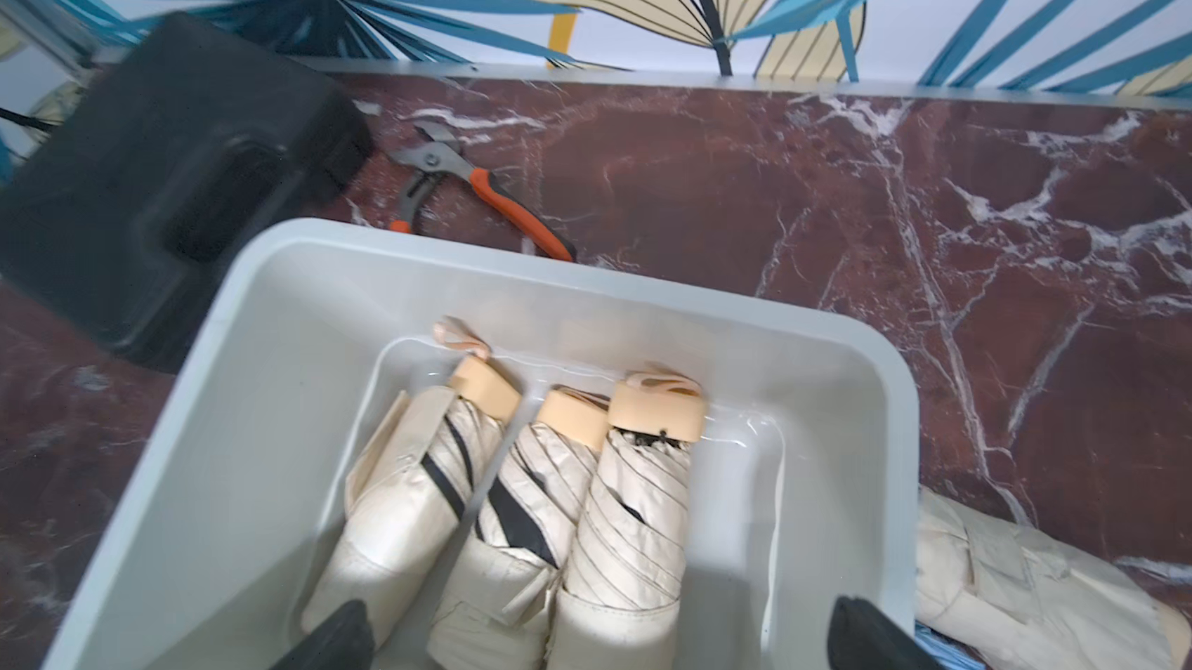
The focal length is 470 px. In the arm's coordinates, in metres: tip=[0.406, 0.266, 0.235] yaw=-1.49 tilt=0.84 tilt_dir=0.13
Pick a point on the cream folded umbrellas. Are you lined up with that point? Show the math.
Cream folded umbrellas: pixel (625, 520)
Where the gripper would land if lowered vertically: (622, 580)
Offset right in the picture ≈ 0.002 m
Offset up in the picture ≈ 0.027 m
Picture right, in the arm's axes = (cos(yaw), sin(yaw)) = (cos(-1.49), sin(-1.49)) = (0.081, -0.997)
Picture up, in the arm's axes = (-sin(yaw), cos(yaw)) = (0.997, 0.081)
Move = offset right × picture right + offset up × picture up = 0.002 × (0.081, -0.997) + 0.027 × (0.997, 0.081) = (0.027, 0.000) m
Target = tip + move = (0.406, 0.266) + (0.027, 0.000) = (0.433, 0.266) m
Length of the move = √(0.027² + 0.000²) = 0.027 m
Lined up (within 0.02 m)? 0.027 ≥ 0.02, so no
